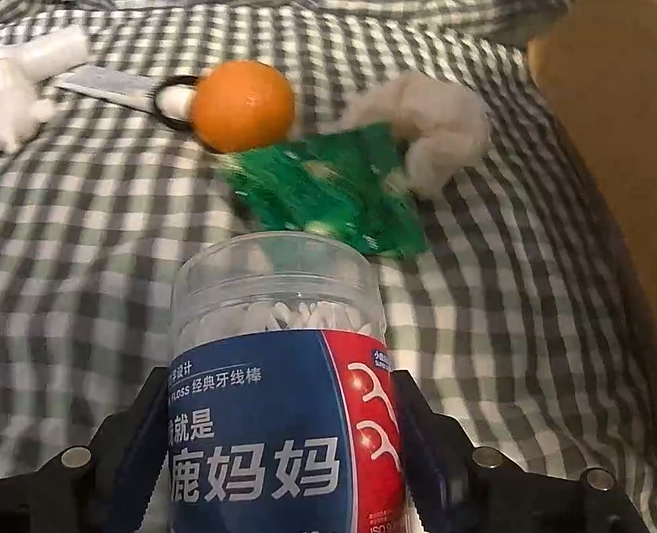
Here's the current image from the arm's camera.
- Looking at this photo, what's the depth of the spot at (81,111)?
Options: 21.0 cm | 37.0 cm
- 21.0 cm
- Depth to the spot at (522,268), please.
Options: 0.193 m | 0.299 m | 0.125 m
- 0.193 m
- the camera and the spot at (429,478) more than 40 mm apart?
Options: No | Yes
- Yes
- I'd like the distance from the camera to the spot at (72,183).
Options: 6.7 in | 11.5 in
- 6.7 in
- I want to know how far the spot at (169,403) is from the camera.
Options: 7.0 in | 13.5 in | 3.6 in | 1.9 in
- 3.6 in
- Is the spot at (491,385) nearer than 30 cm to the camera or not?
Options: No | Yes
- Yes
